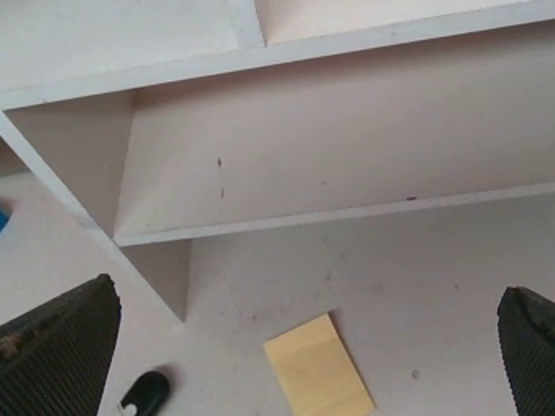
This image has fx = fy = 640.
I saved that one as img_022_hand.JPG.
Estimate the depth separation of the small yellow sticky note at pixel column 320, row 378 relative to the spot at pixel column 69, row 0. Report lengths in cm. It's 11.4 cm deeper.
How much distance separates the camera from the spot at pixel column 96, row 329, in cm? Roughly 13.7 cm from the viewpoint.
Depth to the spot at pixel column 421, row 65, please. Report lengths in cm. Depth: 41.1 cm.
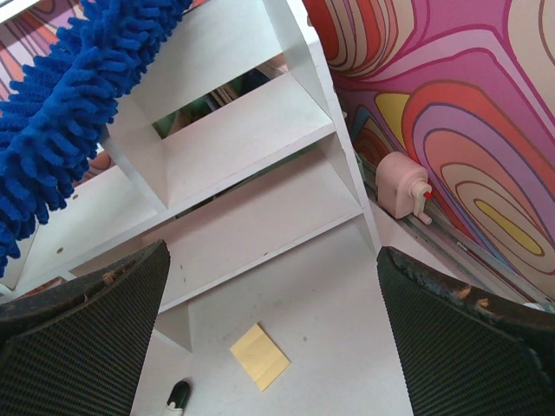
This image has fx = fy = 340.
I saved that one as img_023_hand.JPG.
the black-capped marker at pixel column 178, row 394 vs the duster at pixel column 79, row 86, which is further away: the black-capped marker
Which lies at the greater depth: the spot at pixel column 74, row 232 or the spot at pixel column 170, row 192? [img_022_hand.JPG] The spot at pixel column 74, row 232 lies farther out.
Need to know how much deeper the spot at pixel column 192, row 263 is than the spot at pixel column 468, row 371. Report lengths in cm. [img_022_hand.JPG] 10.3 cm.
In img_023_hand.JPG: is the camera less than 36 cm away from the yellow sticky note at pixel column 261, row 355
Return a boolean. False
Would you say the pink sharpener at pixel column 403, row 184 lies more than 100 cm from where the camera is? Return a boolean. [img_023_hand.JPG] False
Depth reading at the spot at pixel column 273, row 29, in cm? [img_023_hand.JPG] The depth is 38.6 cm.
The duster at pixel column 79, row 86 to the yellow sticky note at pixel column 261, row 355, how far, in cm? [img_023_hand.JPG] My estimate is 38.2 cm.
